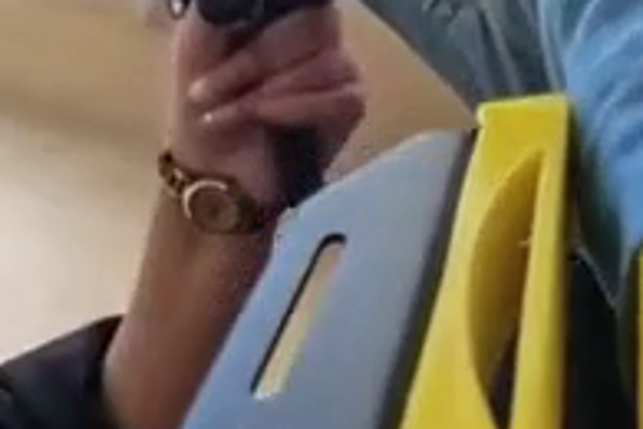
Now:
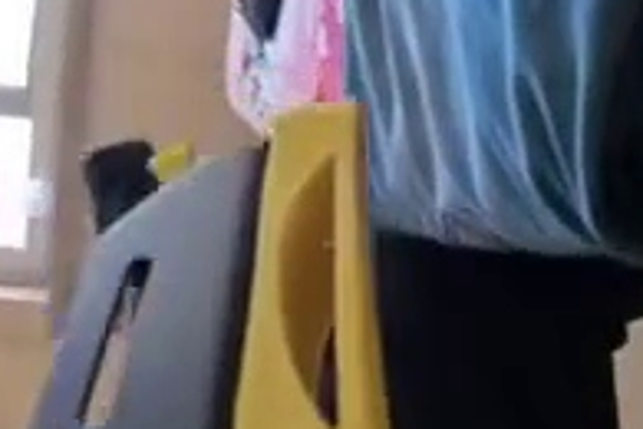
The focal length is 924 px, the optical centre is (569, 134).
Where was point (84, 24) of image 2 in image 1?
out of view
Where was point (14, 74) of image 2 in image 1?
out of view
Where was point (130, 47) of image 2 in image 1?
out of view
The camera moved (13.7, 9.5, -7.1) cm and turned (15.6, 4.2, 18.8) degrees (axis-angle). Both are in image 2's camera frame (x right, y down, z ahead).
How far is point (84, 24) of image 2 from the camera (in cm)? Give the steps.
In image 1: out of view, so can't triangulate
Depth by eye ≈ 148.5 cm
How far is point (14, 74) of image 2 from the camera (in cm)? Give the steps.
In image 1: out of view, so can't triangulate
Depth by eye ≈ 156.0 cm
